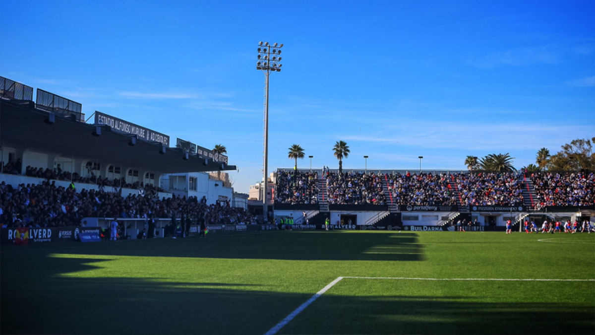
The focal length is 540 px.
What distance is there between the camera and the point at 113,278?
1220 cm

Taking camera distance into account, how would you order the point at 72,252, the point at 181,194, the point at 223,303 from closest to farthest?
the point at 223,303 < the point at 72,252 < the point at 181,194

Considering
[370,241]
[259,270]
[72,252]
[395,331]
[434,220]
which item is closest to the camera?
[395,331]

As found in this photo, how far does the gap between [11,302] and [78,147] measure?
2985 centimetres

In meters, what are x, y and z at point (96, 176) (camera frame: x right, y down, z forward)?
(-16.04, 0.75, 43.19)

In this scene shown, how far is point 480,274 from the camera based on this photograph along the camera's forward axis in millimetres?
13773

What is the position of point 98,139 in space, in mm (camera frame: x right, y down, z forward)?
(-12846, -1796, 35031)

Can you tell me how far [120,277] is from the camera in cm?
1250

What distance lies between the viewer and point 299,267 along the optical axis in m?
15.2

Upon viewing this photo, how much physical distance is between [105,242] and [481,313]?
79.6 ft

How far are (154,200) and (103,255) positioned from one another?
25.4 m

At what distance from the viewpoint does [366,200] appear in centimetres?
7950

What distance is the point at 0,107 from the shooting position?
25156mm

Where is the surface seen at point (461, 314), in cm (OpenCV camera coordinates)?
(245, 220, 810)

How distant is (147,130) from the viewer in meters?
39.4

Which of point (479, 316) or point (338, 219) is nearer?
point (479, 316)

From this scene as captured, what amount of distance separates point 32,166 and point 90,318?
105ft

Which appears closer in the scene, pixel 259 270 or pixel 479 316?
pixel 479 316

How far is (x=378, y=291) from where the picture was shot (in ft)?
33.9

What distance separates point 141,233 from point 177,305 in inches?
1161

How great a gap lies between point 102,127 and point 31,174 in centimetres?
599

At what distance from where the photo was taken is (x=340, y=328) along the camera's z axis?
703cm
